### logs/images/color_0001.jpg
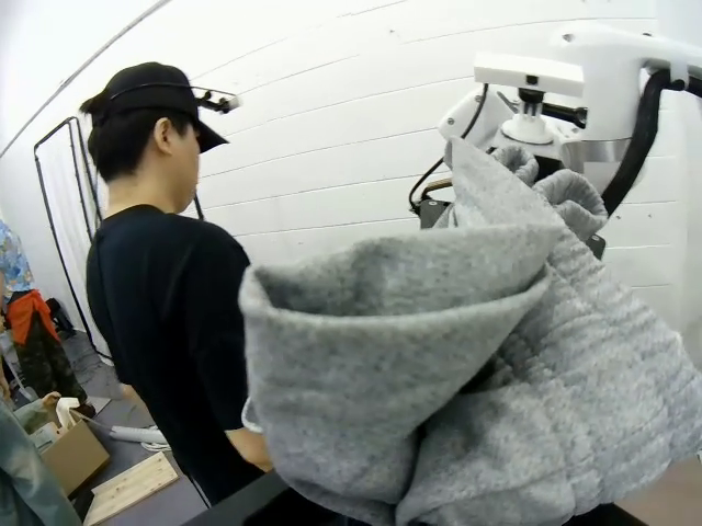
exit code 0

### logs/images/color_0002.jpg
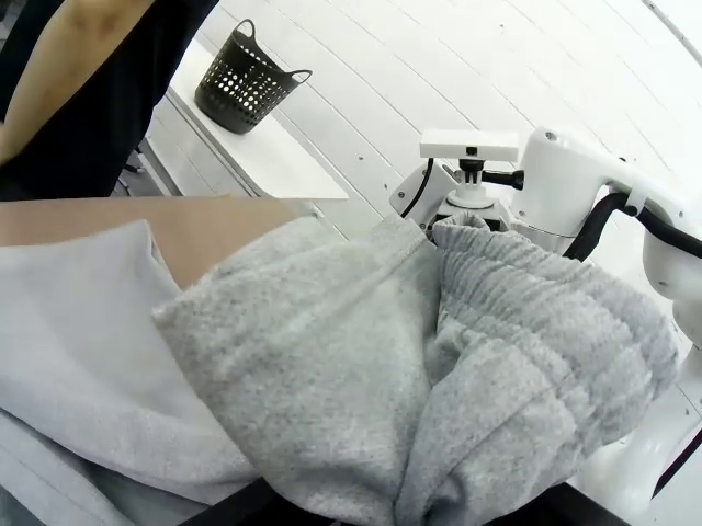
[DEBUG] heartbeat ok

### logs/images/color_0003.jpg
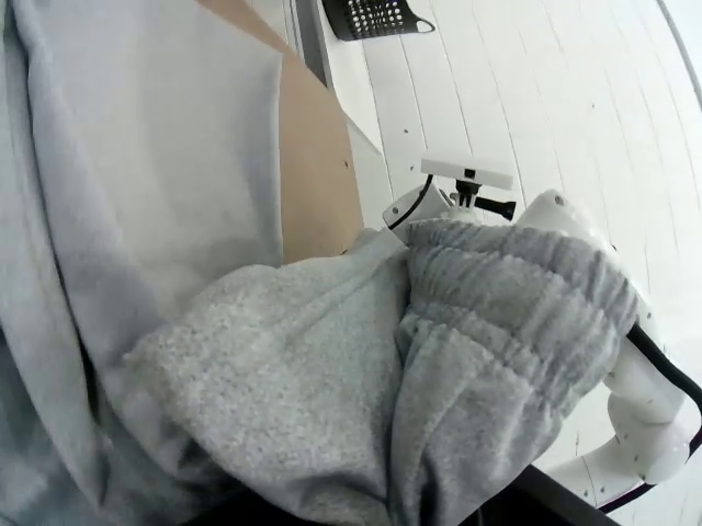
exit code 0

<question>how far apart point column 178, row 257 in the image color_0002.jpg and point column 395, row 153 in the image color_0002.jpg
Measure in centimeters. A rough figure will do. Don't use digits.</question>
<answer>One hundred thirty-seven centimetres</answer>
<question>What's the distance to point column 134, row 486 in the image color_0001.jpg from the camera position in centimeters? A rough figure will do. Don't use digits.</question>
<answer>One hundred seventy-six centimetres</answer>
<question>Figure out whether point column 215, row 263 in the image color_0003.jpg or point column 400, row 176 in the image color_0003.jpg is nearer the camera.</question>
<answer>Point column 215, row 263 in the image color_0003.jpg</answer>
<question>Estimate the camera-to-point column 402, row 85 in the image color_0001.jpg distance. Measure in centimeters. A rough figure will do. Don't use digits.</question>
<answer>One hundred fifty-six centimetres</answer>
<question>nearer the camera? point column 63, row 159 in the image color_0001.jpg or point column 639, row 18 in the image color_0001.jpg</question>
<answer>Point column 639, row 18 in the image color_0001.jpg</answer>
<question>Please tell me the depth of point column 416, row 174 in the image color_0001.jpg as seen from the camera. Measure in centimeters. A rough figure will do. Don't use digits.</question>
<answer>One hundred sixty-seven centimetres</answer>
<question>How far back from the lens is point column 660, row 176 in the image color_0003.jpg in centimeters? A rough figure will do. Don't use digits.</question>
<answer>One hundred forty-seven centimetres</answer>
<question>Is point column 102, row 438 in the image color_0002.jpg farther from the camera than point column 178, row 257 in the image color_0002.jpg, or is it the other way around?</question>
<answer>Point column 178, row 257 in the image color_0002.jpg</answer>
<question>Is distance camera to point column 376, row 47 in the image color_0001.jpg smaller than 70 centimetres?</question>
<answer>No</answer>
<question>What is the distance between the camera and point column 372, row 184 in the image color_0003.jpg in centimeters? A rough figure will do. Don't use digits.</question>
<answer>One hundred seventy-one centimetres</answer>
